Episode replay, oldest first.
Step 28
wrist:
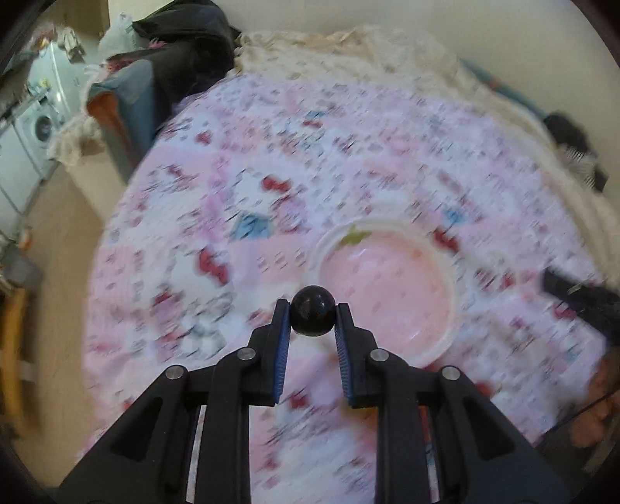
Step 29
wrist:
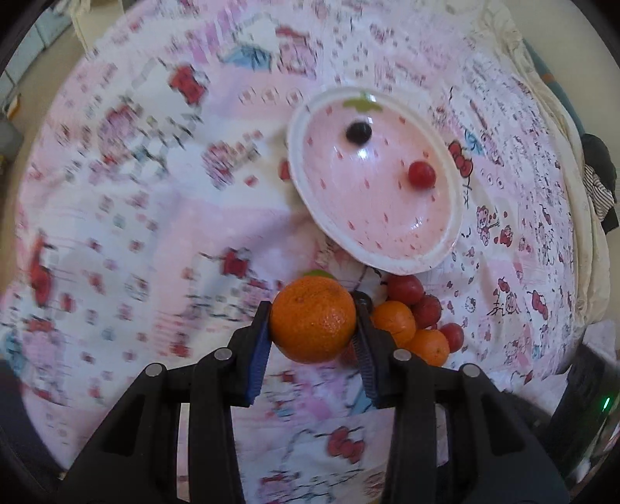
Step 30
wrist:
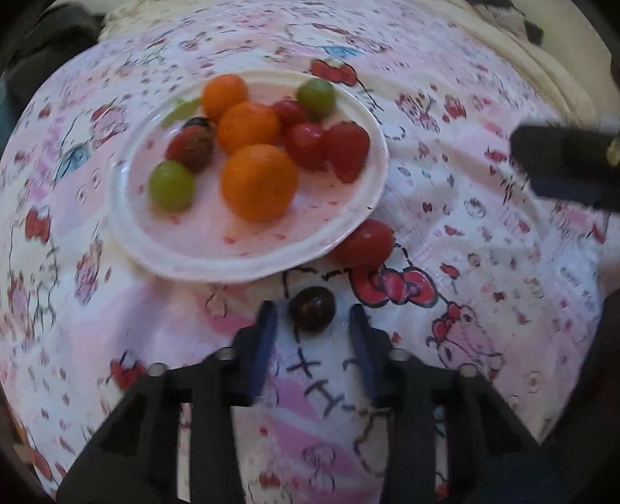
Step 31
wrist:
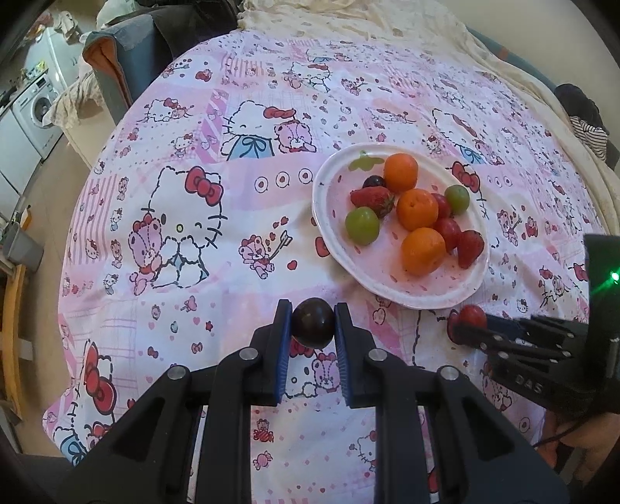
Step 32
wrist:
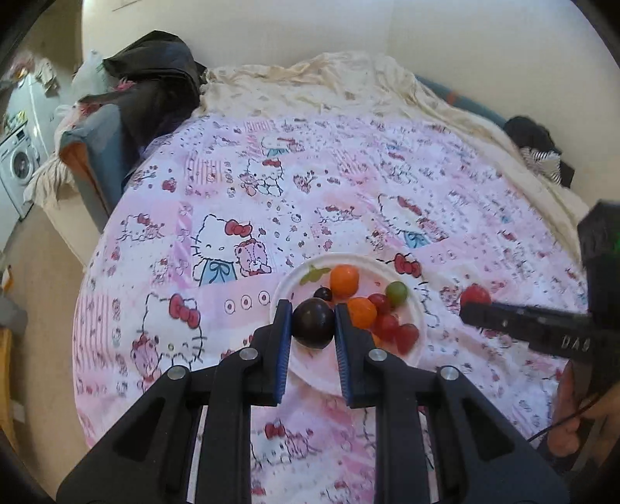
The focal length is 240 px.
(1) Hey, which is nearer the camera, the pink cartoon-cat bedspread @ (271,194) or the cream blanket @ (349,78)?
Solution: The pink cartoon-cat bedspread.
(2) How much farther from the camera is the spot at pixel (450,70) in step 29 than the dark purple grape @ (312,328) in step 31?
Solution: 7.4 inches.
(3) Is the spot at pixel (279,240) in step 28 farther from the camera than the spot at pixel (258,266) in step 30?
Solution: Yep.
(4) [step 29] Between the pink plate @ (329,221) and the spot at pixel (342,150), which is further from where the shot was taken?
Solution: The spot at pixel (342,150).
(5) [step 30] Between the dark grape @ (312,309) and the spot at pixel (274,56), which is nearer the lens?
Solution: The dark grape @ (312,309).
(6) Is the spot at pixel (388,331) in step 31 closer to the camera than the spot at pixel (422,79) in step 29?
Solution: Yep.
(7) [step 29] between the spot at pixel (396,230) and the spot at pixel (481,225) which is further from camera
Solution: The spot at pixel (481,225).
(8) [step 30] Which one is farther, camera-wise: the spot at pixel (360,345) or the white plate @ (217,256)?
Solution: The white plate @ (217,256).
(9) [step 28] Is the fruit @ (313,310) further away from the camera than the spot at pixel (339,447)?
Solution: Nope.
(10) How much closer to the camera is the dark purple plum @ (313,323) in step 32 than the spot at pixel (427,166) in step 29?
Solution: 4.2 inches.
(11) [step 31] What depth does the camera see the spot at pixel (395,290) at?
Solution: 7.1 inches.
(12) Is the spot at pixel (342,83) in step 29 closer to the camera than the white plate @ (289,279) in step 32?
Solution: Yep.
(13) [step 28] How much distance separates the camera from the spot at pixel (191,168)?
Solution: 12.3 inches.
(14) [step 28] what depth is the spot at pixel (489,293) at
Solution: 11.2 inches.
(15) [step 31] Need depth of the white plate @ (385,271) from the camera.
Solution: 8.1 inches.
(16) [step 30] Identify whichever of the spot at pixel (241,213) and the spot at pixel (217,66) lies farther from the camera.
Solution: The spot at pixel (217,66).
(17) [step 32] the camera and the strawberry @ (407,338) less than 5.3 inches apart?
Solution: Nope.
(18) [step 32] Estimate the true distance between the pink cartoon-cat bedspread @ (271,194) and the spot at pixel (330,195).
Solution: 4.4 inches.
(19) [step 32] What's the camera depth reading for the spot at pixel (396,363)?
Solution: 2.8 inches.
